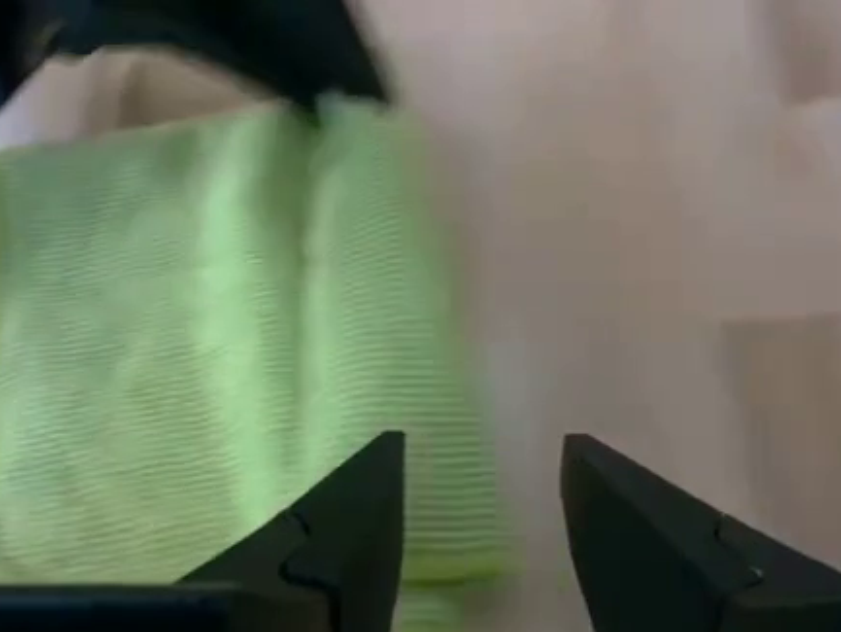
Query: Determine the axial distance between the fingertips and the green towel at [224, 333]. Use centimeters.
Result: 5.7
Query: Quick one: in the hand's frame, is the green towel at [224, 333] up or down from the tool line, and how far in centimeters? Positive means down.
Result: -0.6
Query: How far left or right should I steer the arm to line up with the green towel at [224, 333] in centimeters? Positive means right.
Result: -6.5
